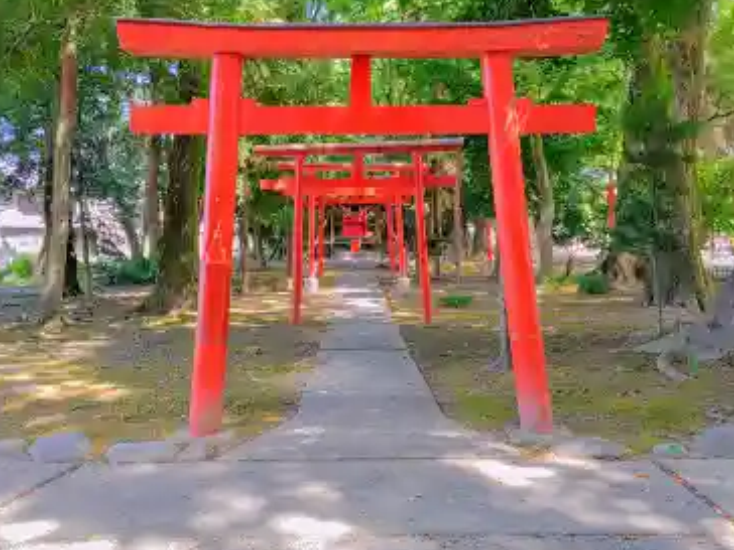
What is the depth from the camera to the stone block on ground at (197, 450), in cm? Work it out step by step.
Opposite edges: (178, 453), (216, 450)
Physical span across the view ≈ 25.3 cm
Span in the image = √((216 - 178)² + (453 - 450)²) = 38 px
Focal length ≈ 850 px
Depth = focal length · physical span / span in the image = 850 · 25.3 / 38 = 565.9 cm
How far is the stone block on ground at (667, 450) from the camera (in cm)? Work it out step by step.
Opposite edges: (651, 451), (688, 450)
Physical span across the view ≈ 24.0 cm
Span in the image = √((688 - 651)² + (451 - 450)²) = 37 px
Depth = focal length · physical span / span in the image = 850 · 24.0 / 37 = 551.4 cm
